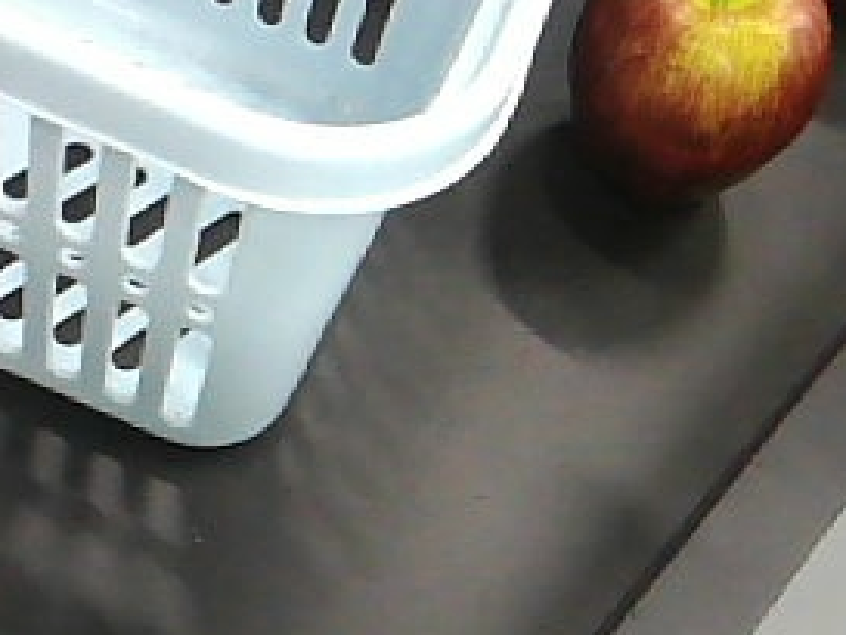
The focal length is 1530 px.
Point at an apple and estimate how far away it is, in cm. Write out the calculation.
Location: (705, 29)
Edge pixels: (571, 68), (828, 68)
Apparent size = 828 - 571 = 257 px
Real size ≈ 7.5 cm
Depth = focal length × real size / apparent size = 1530 × 7.5 / 257 = 44.6 cm
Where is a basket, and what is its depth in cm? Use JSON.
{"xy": [72, 69], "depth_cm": 28.4}
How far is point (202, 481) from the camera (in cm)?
41.6
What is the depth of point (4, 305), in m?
0.431
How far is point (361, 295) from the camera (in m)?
0.462
